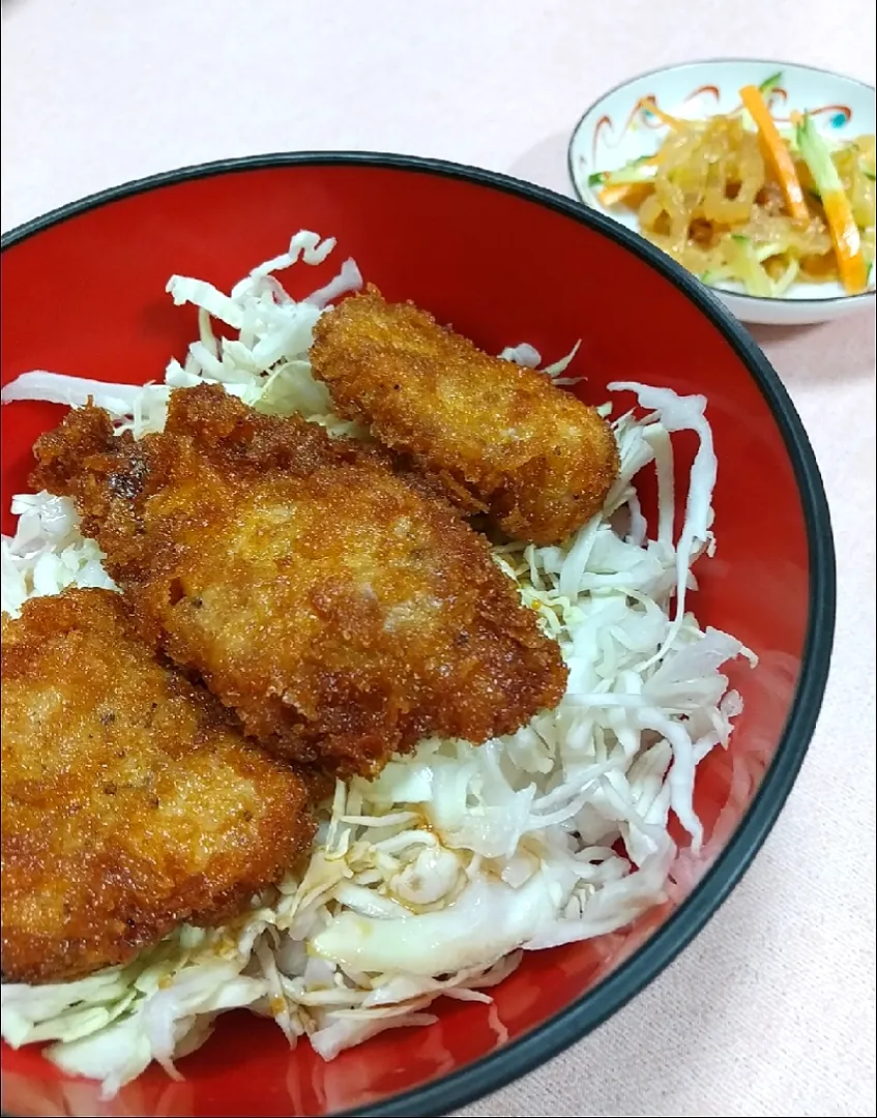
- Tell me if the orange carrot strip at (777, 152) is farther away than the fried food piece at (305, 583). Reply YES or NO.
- YES.
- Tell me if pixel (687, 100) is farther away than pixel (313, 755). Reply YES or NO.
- YES.
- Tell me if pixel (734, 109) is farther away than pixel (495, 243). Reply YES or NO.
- YES.
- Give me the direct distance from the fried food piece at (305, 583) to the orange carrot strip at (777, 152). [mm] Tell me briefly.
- That's roughly 194 millimetres.
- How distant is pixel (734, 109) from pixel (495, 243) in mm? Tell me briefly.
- Straight line: 132 millimetres.
